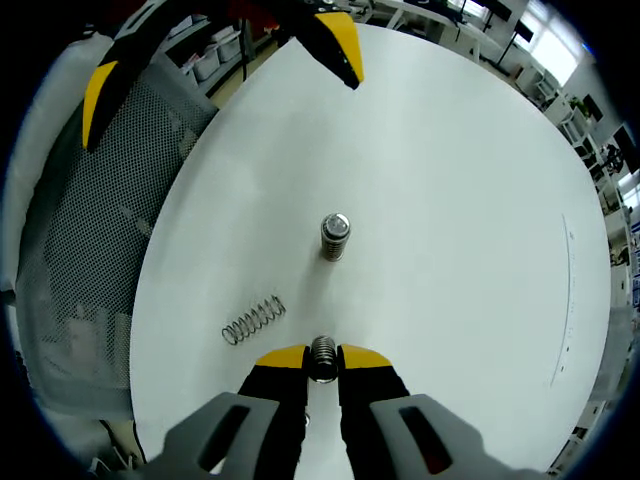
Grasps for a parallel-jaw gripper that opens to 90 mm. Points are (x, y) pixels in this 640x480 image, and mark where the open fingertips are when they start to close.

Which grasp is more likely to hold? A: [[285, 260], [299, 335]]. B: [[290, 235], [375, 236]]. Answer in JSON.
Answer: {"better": "B", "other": "misses"}

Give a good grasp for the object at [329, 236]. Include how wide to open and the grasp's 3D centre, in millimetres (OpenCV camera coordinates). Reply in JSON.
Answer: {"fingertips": [[305, 236], [360, 247]], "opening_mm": 37, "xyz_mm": [6, -4, 136]}

